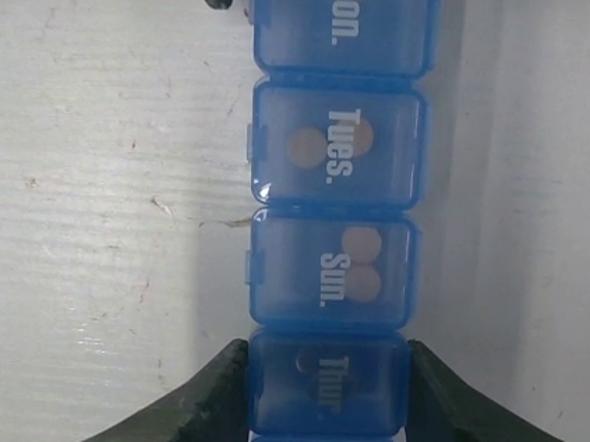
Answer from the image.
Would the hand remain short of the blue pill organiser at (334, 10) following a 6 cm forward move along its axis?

No

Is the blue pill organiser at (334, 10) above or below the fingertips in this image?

Above

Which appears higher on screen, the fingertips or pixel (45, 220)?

Pixel (45, 220)

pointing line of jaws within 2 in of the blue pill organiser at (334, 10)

No

